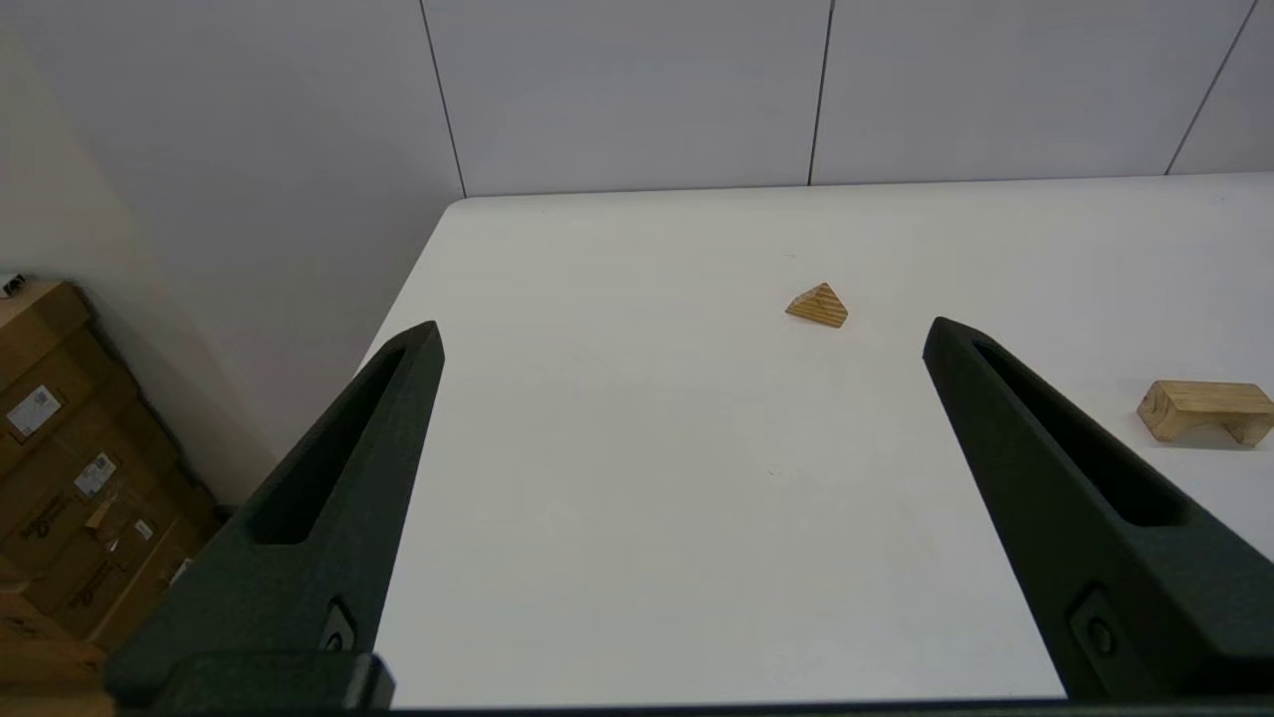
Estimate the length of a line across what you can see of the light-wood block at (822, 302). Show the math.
Real size ≈ 4.0 cm
Edges: (800, 296), (846, 310)
Size in the image = √((846 - 800)² + (310 - 296)²) = 48 px
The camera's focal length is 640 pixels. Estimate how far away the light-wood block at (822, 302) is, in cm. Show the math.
Distance = focal length · real size / size in the image = 640 · 4.0 / 48 = 53.3 cm
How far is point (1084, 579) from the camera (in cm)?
7.7
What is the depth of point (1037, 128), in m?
0.686
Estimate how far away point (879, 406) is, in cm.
45.6
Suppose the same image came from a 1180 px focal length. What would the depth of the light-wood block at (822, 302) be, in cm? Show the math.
Distance = focal length · real size / size in the image = 1180 · 4.0 / 48 = 98.3 cm
